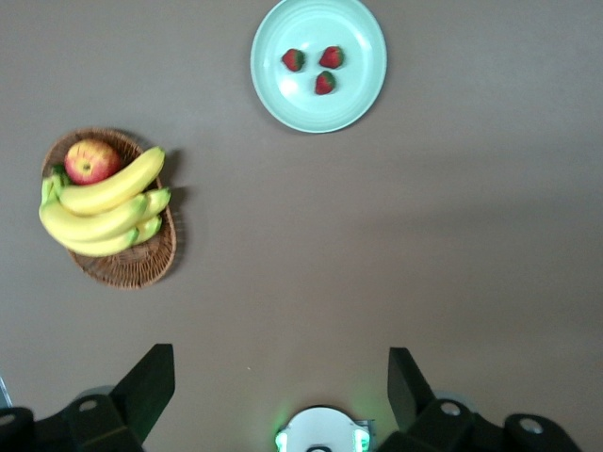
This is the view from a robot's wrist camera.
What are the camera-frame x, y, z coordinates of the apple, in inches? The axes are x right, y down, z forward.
(-12.7, -4.1, 21.5)
